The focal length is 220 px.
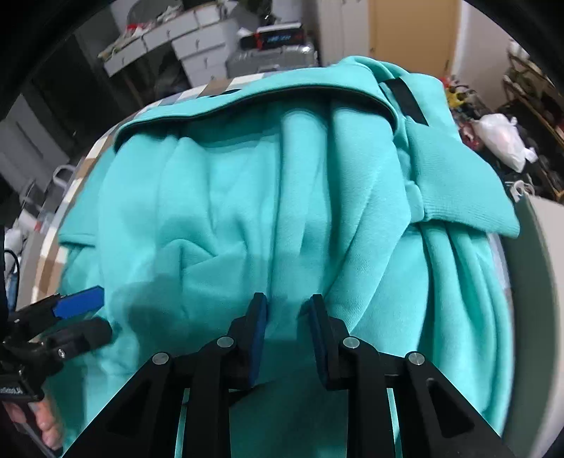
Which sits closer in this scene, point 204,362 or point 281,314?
point 204,362

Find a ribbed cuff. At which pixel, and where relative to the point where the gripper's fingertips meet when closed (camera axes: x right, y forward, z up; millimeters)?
(458, 190), offset (112, -19, 74)

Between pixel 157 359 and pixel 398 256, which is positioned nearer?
pixel 157 359

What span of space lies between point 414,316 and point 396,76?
222 mm

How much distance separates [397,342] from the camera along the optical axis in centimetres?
10.3

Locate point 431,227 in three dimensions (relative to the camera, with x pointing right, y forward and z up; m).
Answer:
(0.095, 0.124, 0.013)

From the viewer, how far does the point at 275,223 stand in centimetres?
12.7

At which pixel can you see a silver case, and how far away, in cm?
(271, 60), 74.2 cm

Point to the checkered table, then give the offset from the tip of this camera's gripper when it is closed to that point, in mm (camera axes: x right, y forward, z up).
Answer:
[219, 86], offset (-137, 195, 346)

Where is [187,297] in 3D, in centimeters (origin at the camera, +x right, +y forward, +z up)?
(-6.1, 11.9, -3.0)

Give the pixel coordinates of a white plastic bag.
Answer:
[501, 141]

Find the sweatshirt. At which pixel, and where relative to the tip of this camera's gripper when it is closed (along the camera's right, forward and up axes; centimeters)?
(229, 194), offset (-4.0, 0.7, 7.1)

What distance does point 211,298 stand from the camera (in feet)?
0.387

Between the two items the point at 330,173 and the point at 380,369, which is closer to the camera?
the point at 380,369

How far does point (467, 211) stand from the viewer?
0.106 meters

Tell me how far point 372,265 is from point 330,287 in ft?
0.082

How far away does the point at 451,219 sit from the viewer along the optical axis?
0.364 ft

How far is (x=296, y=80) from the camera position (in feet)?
0.419

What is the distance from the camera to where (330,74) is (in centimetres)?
12.8

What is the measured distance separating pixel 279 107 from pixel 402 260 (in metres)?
0.137

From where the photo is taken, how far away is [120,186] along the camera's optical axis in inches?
5.57

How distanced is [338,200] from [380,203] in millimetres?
24
